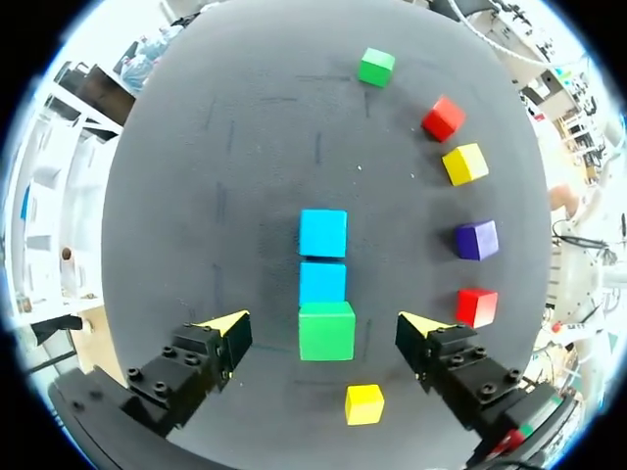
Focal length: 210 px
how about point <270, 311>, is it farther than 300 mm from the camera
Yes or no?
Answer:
No.
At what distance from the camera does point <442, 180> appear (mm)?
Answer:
Point <442, 180> sits about 169 mm away.
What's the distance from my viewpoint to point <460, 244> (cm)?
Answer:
Point <460, 244> sits about 16.2 cm away.
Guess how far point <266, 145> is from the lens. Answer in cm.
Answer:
Its depth is about 16.6 cm.
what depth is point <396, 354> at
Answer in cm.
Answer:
The camera is 16.3 cm from point <396, 354>.
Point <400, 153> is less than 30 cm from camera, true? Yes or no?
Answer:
Yes.
